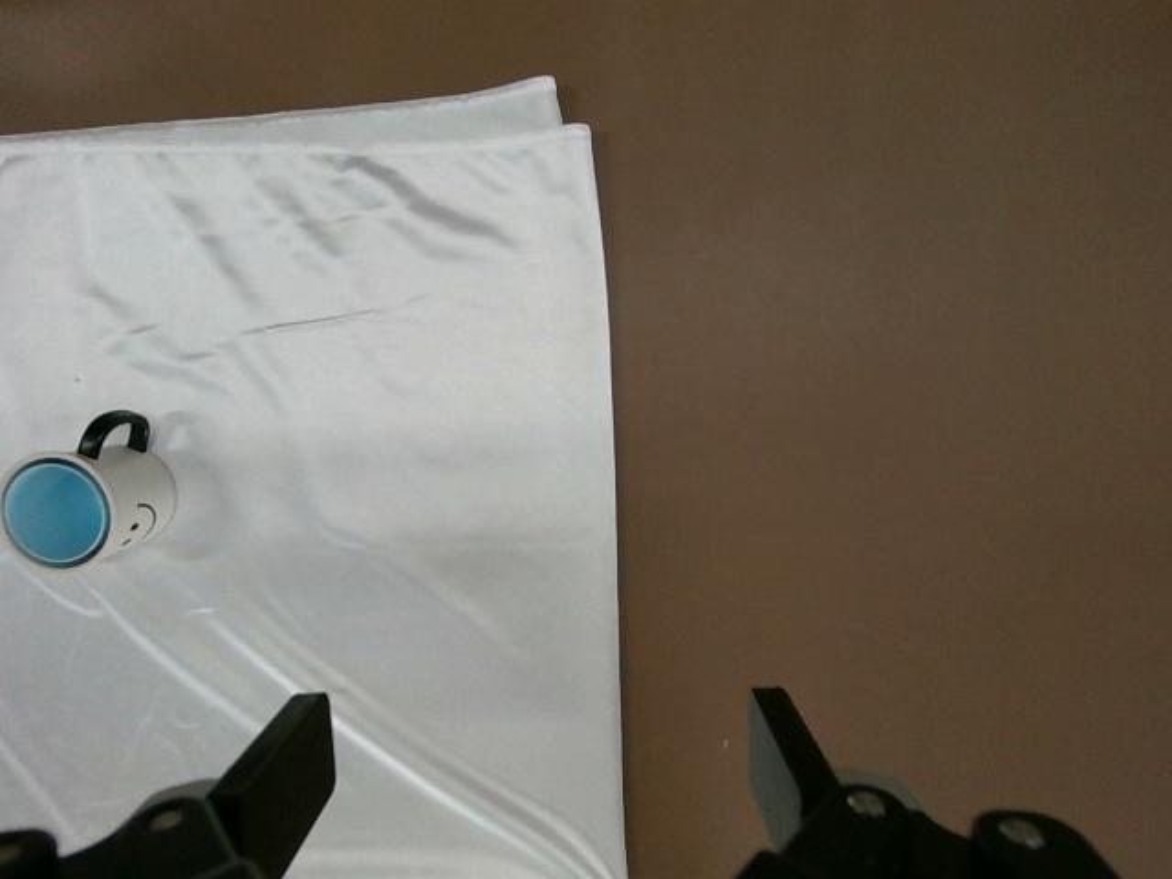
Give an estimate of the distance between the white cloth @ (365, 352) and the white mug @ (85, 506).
23.7 cm
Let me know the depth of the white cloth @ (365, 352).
59.4 cm
